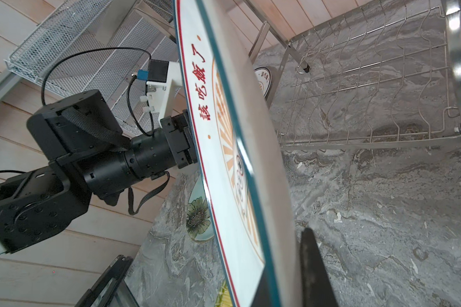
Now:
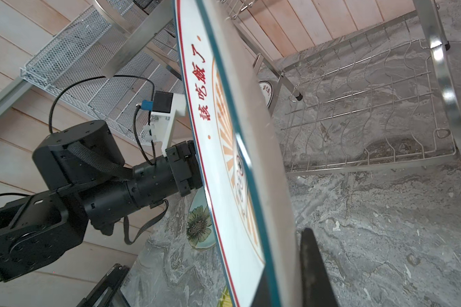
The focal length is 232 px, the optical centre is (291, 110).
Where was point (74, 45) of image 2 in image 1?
[62, 34]
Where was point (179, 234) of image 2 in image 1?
[179, 226]
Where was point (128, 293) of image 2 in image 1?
[131, 283]
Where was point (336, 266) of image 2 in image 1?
[338, 259]
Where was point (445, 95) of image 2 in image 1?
[457, 70]
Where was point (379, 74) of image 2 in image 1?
[383, 56]
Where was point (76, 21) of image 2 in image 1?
[61, 8]
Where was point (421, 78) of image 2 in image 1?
[428, 58]
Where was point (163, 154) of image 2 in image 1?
moved
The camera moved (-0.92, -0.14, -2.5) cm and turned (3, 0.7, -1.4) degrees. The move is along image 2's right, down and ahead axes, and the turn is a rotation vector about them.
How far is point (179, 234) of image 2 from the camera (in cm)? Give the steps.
Same point in image 1: (179, 226)
Lens distortion: small, but non-square pixels can throw off triangulation
Depth ≈ 57.5 cm
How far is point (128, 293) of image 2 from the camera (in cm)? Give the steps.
Same point in image 1: (131, 283)
Lens distortion: small, but non-square pixels can throw off triangulation
Depth ≈ 56.7 cm
